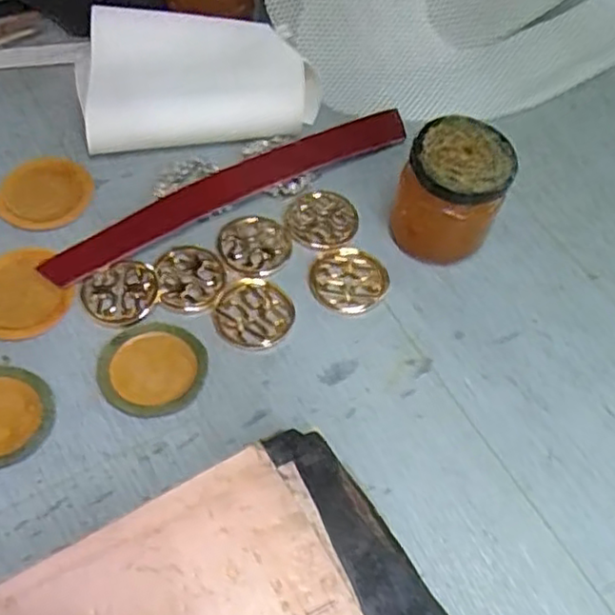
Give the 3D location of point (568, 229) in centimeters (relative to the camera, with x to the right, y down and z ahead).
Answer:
(16.8, -4.9, 44.3)

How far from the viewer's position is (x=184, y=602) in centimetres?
26.5

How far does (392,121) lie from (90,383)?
274 mm

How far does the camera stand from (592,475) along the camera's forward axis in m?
0.353

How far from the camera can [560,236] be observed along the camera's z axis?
0.438m

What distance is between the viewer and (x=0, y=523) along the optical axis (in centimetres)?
31.8

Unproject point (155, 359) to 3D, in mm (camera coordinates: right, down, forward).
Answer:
(-84, 29, 369)

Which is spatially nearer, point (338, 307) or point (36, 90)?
point (338, 307)

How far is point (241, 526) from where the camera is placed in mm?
282

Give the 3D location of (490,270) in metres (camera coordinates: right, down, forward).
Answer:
(0.112, -0.022, 0.420)

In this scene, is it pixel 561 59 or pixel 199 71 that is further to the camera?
pixel 561 59

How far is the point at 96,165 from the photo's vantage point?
447 mm

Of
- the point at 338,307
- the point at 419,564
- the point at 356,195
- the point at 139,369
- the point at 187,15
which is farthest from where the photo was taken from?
the point at 187,15

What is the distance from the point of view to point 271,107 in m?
0.463

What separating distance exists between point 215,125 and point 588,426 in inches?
11.82

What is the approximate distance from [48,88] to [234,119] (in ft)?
0.468

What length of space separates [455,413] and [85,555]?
0.203 meters

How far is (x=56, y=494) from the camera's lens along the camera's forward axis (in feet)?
1.077

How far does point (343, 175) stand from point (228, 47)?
0.414ft

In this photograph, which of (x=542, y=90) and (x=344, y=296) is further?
(x=542, y=90)

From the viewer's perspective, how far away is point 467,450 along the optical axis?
1.168ft

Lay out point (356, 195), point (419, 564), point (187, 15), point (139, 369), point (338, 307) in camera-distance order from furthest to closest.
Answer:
point (187, 15) > point (356, 195) > point (338, 307) > point (139, 369) > point (419, 564)

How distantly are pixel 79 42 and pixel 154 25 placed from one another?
0.068 meters
